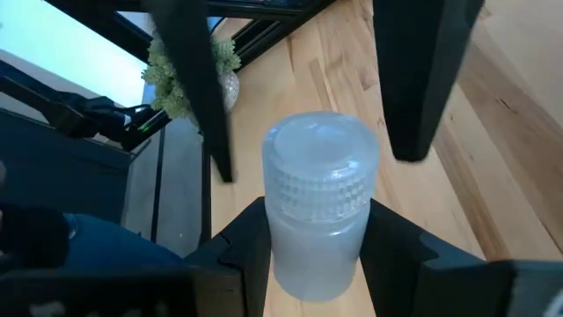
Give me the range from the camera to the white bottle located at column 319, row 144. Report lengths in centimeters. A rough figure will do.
About 8 cm
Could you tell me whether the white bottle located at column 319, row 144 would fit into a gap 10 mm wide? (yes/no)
No
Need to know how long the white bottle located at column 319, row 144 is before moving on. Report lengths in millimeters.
About 65 mm
